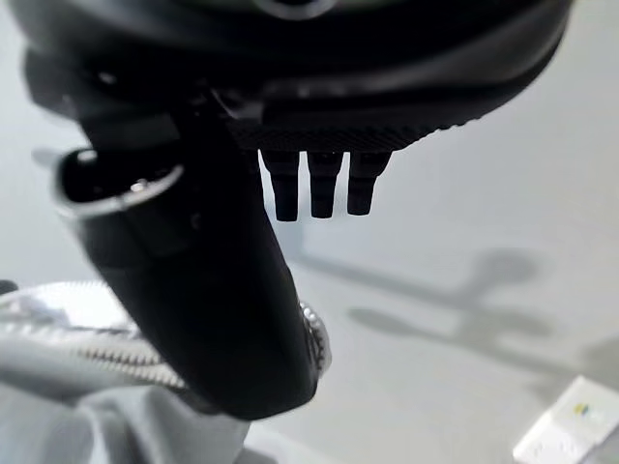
Tell me the distance from the viewpoint to the spot at [374, 230].
~35.4 centimetres
Could you check which is nearer to the camera, the spot at [493, 104] or the spot at [488, 326]?
the spot at [493, 104]
Which of these is closer to the viewer: the spot at [165, 320] or the spot at [356, 254]?
the spot at [165, 320]
How far is the spot at [406, 177] from me, looking through this camera?
~32.4 centimetres
